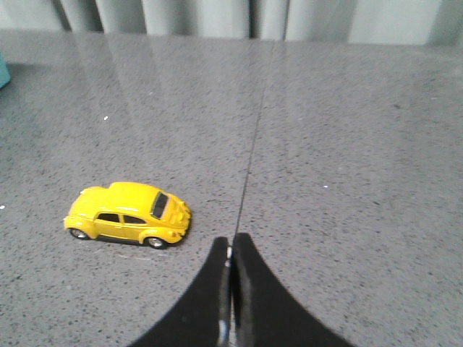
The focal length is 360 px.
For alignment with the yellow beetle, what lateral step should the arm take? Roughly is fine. 0.09m to the left.
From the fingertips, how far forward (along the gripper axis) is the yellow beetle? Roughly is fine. 0.16m.
